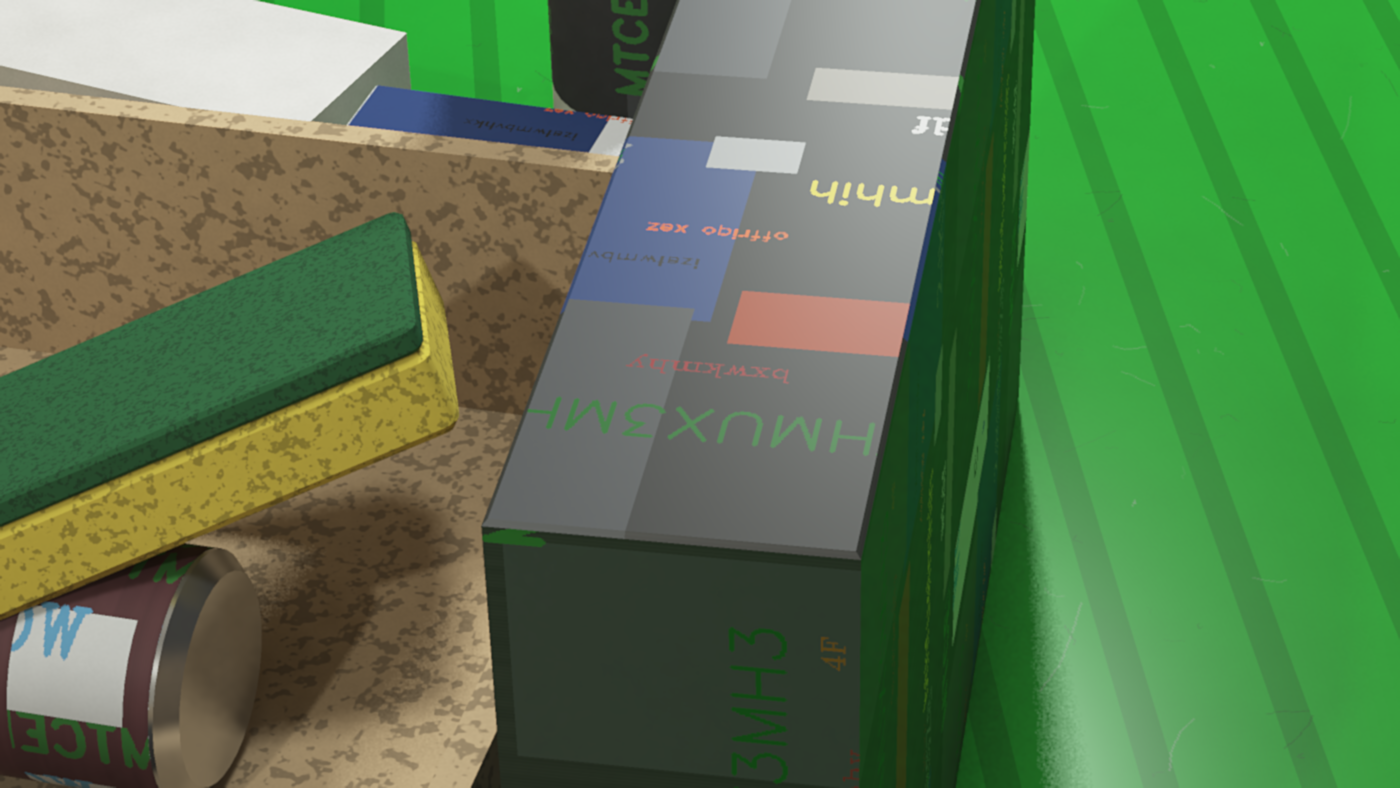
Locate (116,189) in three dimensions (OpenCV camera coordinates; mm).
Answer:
(-140, -49, 785)

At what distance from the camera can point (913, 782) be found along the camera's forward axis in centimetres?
57.1

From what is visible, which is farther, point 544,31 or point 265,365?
point 544,31

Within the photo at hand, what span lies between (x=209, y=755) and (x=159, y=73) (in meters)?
0.225

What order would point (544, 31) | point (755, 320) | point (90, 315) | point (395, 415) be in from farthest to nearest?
1. point (544, 31)
2. point (90, 315)
3. point (395, 415)
4. point (755, 320)

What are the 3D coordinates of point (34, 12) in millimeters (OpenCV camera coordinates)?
(-175, -100, 857)

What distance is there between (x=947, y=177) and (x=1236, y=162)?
36.6 cm

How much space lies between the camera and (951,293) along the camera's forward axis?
1.858 ft

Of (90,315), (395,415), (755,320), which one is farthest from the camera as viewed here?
(90,315)

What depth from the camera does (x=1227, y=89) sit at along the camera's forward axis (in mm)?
920

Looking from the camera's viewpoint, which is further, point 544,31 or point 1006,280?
point 544,31

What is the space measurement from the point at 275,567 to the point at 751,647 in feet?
0.997

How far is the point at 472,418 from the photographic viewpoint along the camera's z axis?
792 millimetres

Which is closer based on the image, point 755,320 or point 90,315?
point 755,320

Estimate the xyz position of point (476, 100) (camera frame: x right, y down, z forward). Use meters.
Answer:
(-0.054, -0.071, 0.787)

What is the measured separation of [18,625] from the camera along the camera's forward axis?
0.655 meters

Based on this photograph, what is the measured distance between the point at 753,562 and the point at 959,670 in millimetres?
221

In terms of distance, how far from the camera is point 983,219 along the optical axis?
62.9cm

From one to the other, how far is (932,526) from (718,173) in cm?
7.8

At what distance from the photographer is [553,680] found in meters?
0.470

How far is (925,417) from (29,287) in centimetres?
34.3

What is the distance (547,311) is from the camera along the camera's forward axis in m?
0.773

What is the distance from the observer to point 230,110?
2.668 ft
